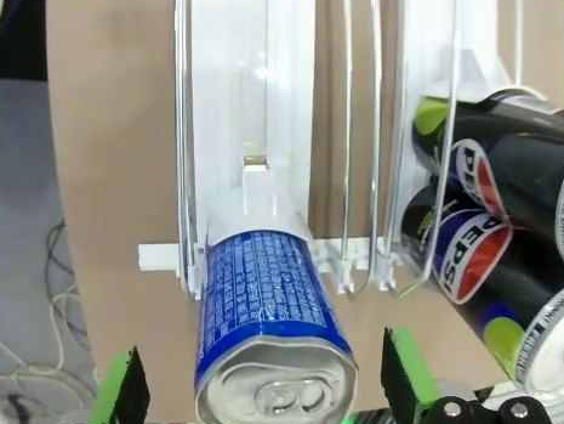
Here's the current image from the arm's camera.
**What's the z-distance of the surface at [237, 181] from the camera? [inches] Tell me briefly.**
Somewhere near 9.5 inches.

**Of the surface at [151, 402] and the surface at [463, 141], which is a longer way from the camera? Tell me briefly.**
My answer is the surface at [151, 402].

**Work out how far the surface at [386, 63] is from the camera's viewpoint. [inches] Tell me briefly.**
The depth is 9.3 inches.

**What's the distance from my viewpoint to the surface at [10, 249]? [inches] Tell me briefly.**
Roughly 45.6 inches.

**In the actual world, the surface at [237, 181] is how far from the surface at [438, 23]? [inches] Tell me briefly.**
I get 5.9 inches.

